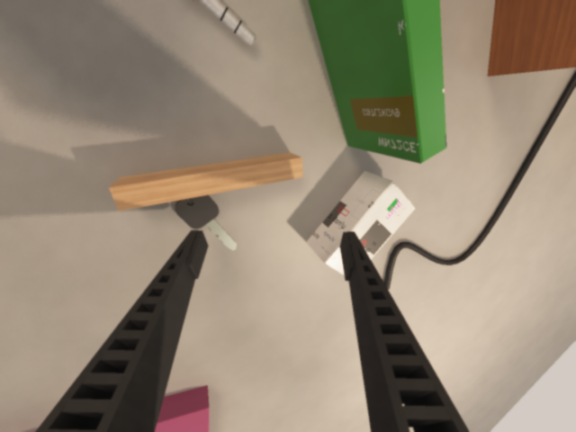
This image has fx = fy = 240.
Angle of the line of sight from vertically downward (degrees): 31°
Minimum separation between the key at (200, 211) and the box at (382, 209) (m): 0.055m
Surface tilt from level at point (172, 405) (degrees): 90°
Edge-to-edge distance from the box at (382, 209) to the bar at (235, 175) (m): 0.048m
